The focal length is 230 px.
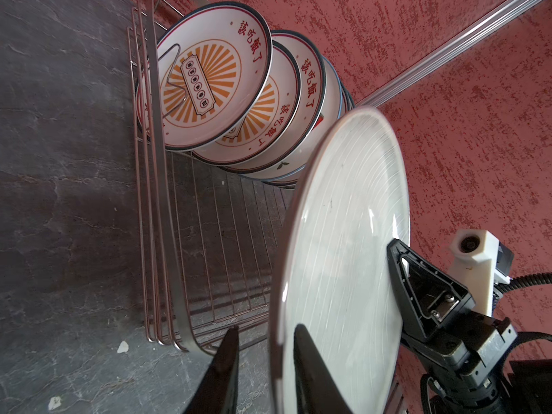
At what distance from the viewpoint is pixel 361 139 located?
0.14 metres

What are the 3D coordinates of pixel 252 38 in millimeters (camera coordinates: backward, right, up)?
(-257, -26, 175)

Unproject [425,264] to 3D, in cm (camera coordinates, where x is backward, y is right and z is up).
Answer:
(-22.4, 14.0, -5.0)

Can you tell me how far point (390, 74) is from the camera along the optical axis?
0.71 meters

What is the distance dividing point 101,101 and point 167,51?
0.10 m

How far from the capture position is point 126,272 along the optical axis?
220mm

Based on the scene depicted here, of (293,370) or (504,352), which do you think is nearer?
(293,370)

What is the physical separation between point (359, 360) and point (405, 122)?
2.386ft

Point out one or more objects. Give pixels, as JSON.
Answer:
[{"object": "silver wire dish rack", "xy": [161, 222]}]

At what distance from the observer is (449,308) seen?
211mm

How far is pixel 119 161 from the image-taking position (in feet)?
0.83

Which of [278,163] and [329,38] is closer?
[278,163]

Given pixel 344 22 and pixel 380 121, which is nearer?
pixel 380 121

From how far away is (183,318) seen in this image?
140 mm

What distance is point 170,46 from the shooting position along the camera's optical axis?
291mm

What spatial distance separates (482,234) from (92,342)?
0.37 metres

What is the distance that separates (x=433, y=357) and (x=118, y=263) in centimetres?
29.1

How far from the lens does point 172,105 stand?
276mm
